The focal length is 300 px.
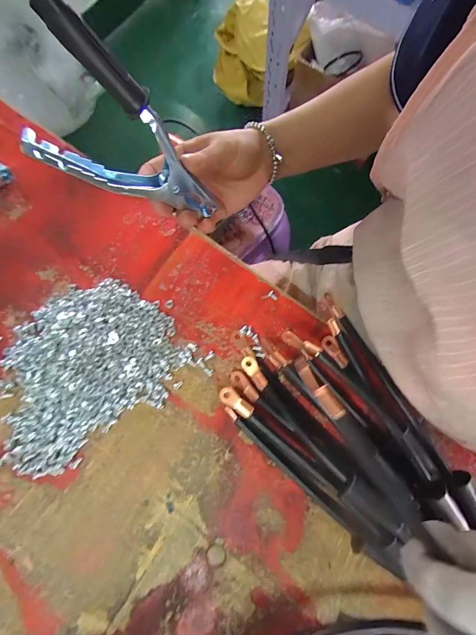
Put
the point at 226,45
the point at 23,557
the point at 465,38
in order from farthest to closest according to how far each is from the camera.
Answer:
the point at 226,45 → the point at 23,557 → the point at 465,38

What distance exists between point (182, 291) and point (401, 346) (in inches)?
8.98

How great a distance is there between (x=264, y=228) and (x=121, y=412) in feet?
1.744

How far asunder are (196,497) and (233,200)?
0.298 m

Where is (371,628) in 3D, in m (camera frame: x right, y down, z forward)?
(0.111, 0.257, 0.232)

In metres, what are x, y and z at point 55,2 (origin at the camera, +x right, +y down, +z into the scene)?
(-0.086, -0.149, 0.152)

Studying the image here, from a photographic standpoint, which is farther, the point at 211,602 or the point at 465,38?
the point at 211,602

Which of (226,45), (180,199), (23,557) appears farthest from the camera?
(226,45)

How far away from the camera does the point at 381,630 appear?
23.2 cm

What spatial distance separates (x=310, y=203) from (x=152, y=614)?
105.7 cm

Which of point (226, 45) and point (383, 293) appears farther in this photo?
point (226, 45)

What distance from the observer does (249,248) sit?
686 millimetres

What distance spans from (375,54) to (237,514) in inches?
61.65

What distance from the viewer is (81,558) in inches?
10.83

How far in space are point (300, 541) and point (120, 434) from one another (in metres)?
0.204

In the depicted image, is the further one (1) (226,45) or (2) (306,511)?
(1) (226,45)

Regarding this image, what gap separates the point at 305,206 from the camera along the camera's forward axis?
1029mm

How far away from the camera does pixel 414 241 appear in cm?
19.7

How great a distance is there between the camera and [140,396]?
30.7 cm

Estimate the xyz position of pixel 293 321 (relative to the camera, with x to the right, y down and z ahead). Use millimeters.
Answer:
(62, 5, 327)

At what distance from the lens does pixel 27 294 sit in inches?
13.69

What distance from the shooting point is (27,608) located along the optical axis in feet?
0.880

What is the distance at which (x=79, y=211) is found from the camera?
371 millimetres
